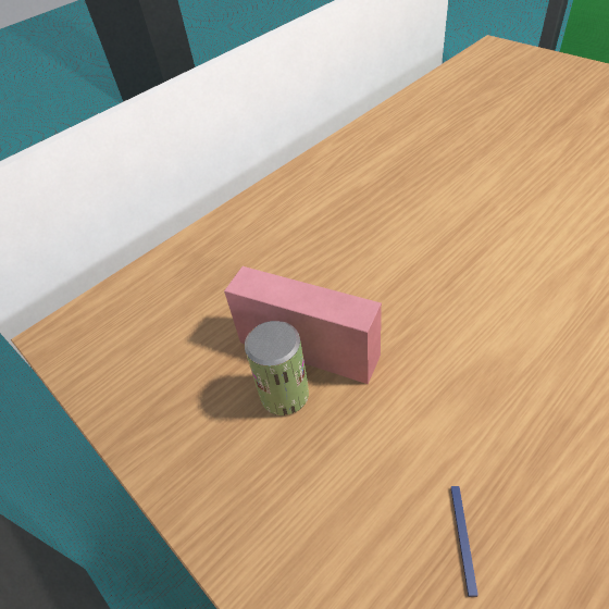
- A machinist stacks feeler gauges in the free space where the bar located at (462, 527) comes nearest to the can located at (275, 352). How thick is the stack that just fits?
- About 20.4 centimetres.
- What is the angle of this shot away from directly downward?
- About 42 deg.
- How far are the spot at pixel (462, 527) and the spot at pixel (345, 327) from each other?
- About 25.3 centimetres.
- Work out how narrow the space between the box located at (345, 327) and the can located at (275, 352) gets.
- About 2.3 centimetres.
